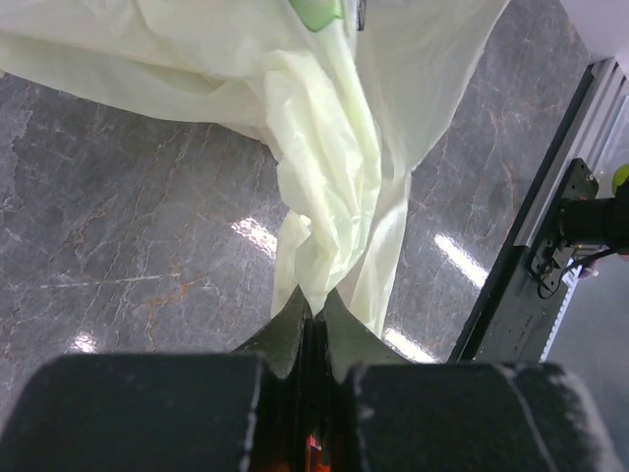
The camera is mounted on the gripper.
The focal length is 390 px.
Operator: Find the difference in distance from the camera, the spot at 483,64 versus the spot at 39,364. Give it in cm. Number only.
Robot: 21.3
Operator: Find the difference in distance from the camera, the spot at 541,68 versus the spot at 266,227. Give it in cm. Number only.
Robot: 19.2
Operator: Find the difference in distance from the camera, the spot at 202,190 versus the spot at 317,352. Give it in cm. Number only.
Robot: 22.5
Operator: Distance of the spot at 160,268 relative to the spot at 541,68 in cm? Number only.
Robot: 56.0
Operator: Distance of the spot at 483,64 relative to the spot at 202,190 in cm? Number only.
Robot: 38.4
